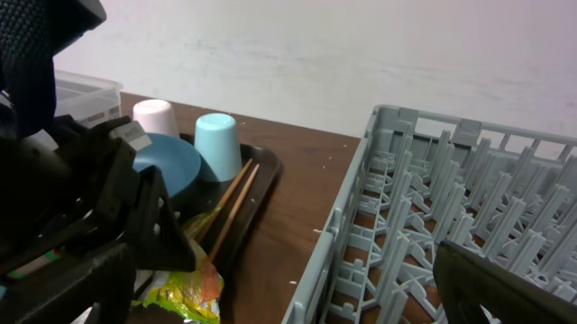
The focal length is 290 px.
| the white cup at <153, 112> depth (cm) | 43.9 |
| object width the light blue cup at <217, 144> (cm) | 6.0 |
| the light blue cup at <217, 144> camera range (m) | 0.407 |
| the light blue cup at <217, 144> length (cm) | 10.0 |
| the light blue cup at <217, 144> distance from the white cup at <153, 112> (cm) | 12.0 |
